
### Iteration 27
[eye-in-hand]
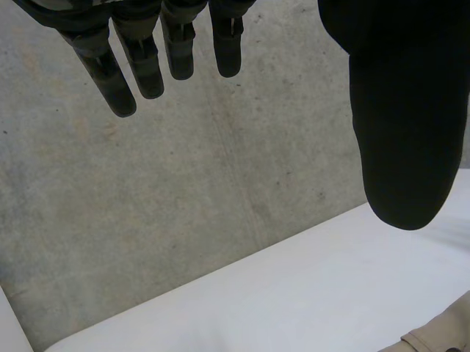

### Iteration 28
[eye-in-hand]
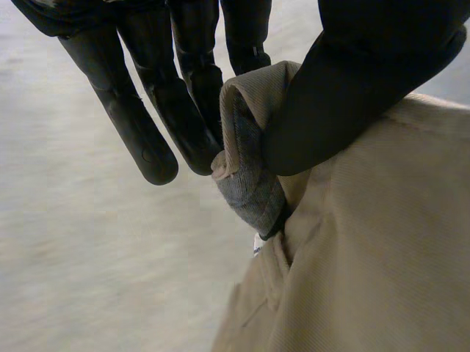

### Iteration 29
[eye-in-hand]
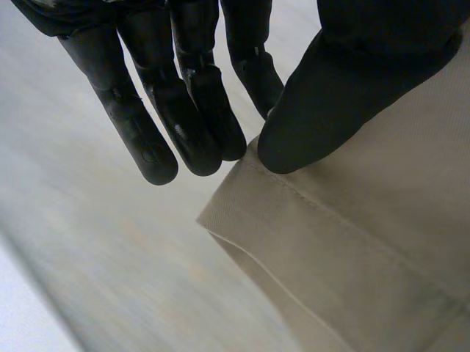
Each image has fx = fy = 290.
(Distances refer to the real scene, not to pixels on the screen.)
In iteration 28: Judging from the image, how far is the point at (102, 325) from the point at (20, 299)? 144mm.
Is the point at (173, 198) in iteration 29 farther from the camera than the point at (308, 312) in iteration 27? Yes.
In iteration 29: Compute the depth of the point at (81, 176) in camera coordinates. 642mm.
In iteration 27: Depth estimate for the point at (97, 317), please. 667mm.
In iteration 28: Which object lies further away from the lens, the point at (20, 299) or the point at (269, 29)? The point at (269, 29).
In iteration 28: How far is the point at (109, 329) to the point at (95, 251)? 141mm.
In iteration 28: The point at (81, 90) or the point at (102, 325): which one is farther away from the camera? The point at (81, 90).
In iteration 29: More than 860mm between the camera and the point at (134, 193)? No.
